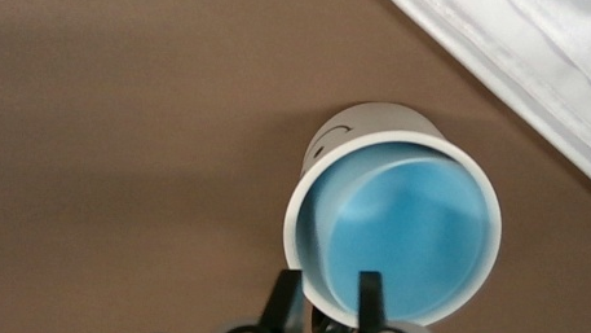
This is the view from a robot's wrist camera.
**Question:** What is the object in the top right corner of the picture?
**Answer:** It is something white and smooth with straight edges, perhaps folded fabric or plastic.

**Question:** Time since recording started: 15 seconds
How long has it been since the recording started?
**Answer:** It has been 15 seconds since the recording started.

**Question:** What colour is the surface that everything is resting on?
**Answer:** Brown

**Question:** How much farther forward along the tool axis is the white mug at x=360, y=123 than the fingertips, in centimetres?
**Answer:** The white mug at x=360, y=123 is 8.0cm ahead.

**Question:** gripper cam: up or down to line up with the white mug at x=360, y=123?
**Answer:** Up from the camera's view.

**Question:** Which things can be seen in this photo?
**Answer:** There is a cup, a white item in the corner, the dark tips of a gripper and a plain surface.

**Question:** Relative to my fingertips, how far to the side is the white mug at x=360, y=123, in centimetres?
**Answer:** I'd say 1.0cm to the right.

